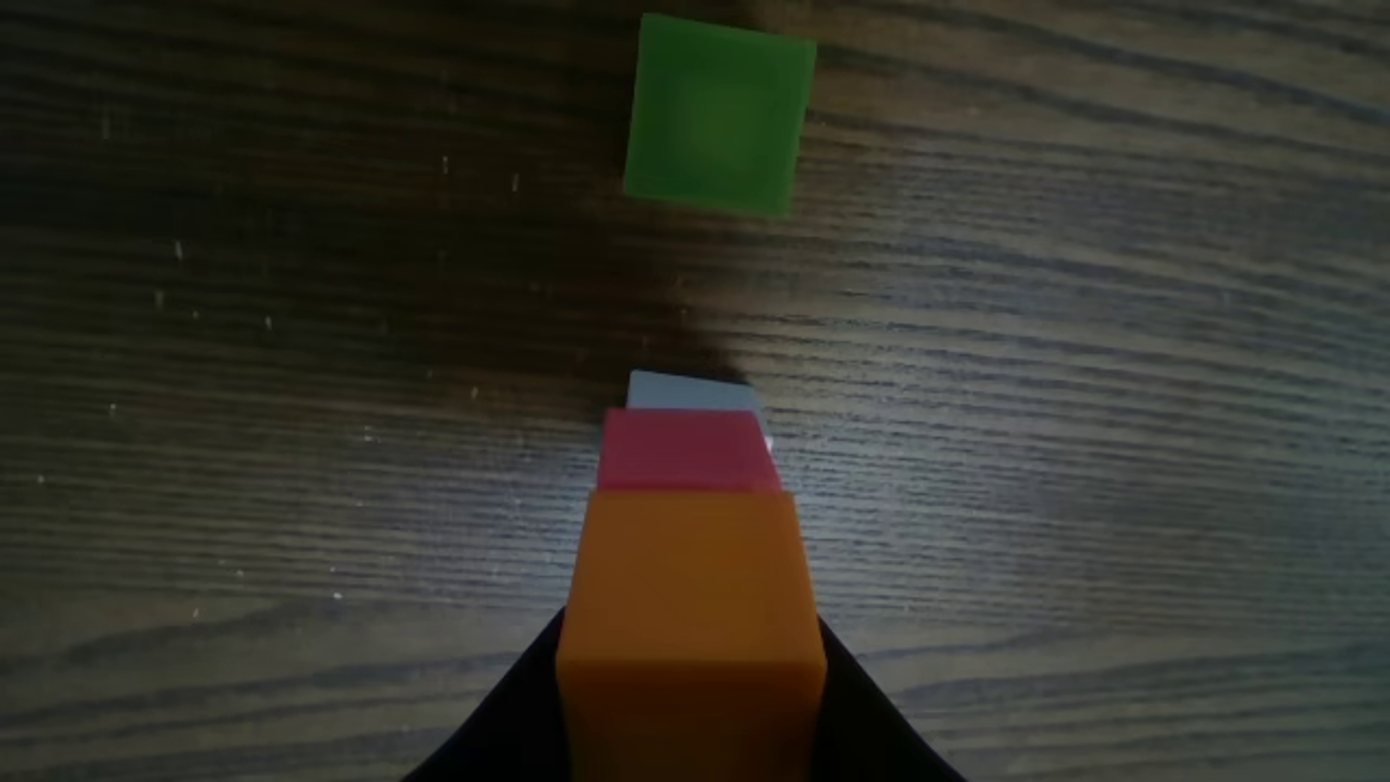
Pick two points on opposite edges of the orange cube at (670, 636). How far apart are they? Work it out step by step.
Real size ≈ 2.8 cm
Opposite edges: (561, 636), (819, 636)
Size in pixels = 819 - 561 = 258 px
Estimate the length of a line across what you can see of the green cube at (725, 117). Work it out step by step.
Real size ≈ 2.5 cm
Opposite edges: (636, 103), (801, 129)
Size in pixels = √((801 - 636)² + (129 - 103)²) = 167 px
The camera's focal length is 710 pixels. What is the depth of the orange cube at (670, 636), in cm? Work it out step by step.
Distance from the camera = focal length · real size / size in pixels = 710 · 2.8 / 258 = 7.7 cm
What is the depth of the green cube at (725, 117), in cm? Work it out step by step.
Distance from the camera = focal length · real size / size in pixels = 710 · 2.5 / 167 = 10.6 cm
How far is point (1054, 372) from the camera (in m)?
0.149
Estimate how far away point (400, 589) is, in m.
0.160
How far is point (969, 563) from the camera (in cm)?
16.5
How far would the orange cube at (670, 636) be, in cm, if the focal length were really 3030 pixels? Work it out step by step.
Distance from the camera = focal length · real size / size in pixels = 3030 · 2.8 / 258 = 32.9 cm
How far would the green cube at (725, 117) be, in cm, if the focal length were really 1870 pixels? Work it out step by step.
Distance from the camera = focal length · real size / size in pixels = 1870 · 2.5 / 167 = 28.0 cm
